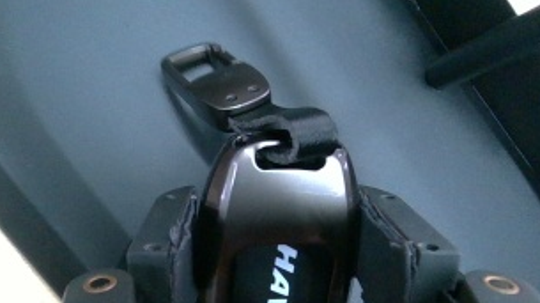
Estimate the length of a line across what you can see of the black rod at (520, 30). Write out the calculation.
Actual size ≈ 1.2 cm
Edges: (515, 16), (530, 54)
Size in the image = √((530 − 515)² + (54 − 16)²) = 41 px
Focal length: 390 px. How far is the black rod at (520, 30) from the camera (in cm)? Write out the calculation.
Distance from the camera = focal length × actual size ÷ size in the image = 390 × 1.2 ÷ 41 = 11.4 cm
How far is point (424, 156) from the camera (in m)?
0.145
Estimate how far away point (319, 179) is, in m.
0.083
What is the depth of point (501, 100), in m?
0.142
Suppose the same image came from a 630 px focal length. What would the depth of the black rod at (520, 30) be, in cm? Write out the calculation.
Distance from the camera = focal length × actual size ÷ size in the image = 630 × 1.2 ÷ 41 = 18.4 cm
